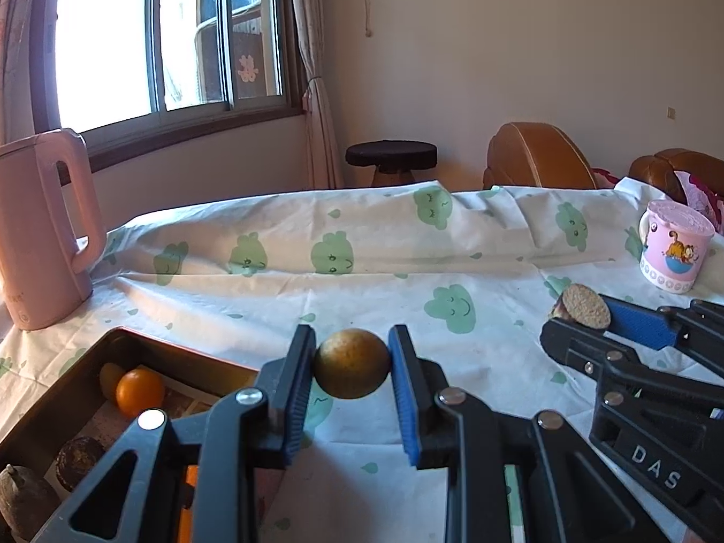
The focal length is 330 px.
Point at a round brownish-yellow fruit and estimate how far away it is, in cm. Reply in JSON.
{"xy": [351, 363], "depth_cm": 10.0}
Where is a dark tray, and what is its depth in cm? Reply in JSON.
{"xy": [189, 352], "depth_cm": 17.1}
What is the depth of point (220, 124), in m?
1.46
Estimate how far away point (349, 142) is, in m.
2.47
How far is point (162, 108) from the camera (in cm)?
116.2
